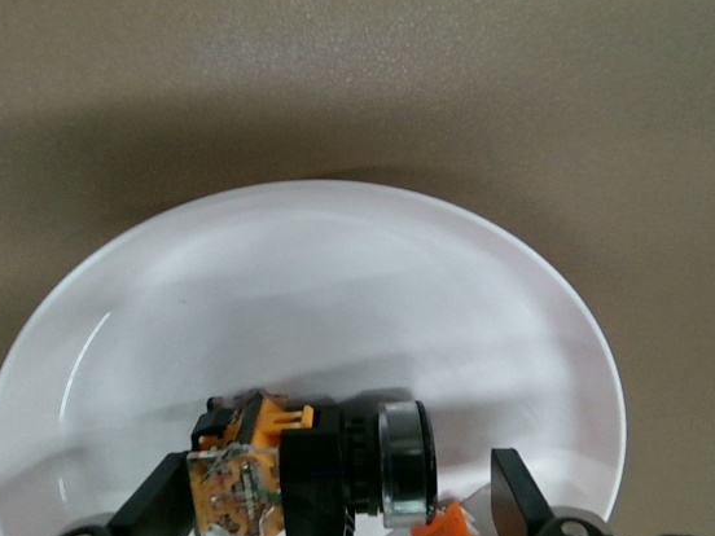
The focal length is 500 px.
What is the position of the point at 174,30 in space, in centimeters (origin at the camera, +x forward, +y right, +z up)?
(12.7, -4.6, 5.9)

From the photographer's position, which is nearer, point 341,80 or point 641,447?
point 341,80

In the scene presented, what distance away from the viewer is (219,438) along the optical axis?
147mm

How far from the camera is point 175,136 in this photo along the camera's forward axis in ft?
0.444

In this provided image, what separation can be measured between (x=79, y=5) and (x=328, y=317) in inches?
3.98

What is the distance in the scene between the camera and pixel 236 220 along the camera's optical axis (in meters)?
0.135

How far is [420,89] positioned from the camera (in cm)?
13.6

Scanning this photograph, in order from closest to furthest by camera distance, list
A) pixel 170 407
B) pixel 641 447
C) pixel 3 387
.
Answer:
pixel 3 387 < pixel 170 407 < pixel 641 447

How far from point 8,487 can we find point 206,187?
3.94 inches

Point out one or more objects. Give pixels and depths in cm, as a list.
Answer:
- orange switch (302, 471): 13.7 cm

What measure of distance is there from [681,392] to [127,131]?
7.84 inches

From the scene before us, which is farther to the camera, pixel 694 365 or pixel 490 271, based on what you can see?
pixel 694 365

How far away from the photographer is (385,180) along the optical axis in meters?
0.144

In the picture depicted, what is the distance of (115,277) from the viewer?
132mm

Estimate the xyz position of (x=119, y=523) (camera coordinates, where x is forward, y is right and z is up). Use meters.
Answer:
(0.114, -0.054, -0.058)

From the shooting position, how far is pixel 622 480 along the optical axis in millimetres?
184

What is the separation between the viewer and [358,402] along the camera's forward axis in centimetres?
16.0

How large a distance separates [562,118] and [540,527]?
0.353 ft
